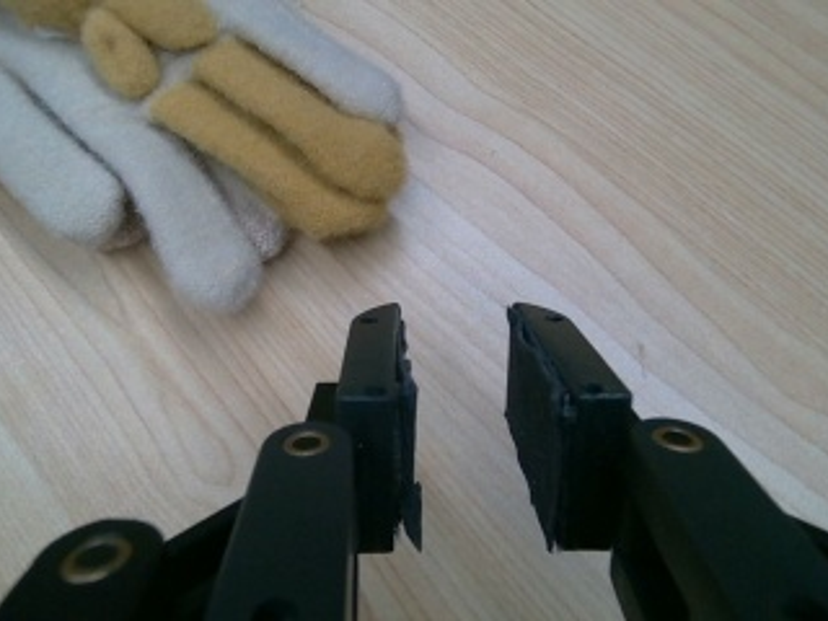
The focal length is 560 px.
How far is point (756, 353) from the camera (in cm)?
15.9
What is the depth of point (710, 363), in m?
0.157
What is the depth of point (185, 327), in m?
0.155
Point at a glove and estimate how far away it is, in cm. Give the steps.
Pixel: (102, 174)
Edges: (23, 203), (110, 93)
Apparent size = √((110 − 23)² + (203 − 93)²) = 140 px
Actual size ≈ 3.7 cm
Distance from the camera = focal length × actual size ÷ apparent size = 560 × 3.7 ÷ 140 = 14.8 cm
